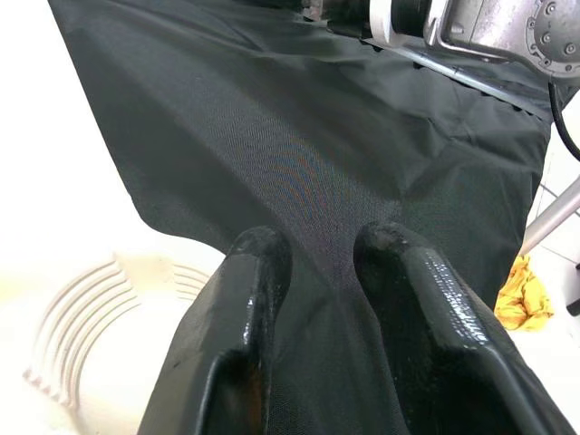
* **the ribbed corner socket @ [82, 327] depth (m):** 0.103
* **pixel [110, 47] depth from viewpoint (m):** 0.200
* **lens-to-pixel [201, 309] distance (m):** 0.064
* **closest to lens, pixel [244, 16] or pixel [405, 266]:** pixel [405, 266]
* **nearer the camera, pixel [162, 302] or pixel [467, 296]:** pixel [467, 296]
* **pixel [478, 259] camera distance (m):** 0.166
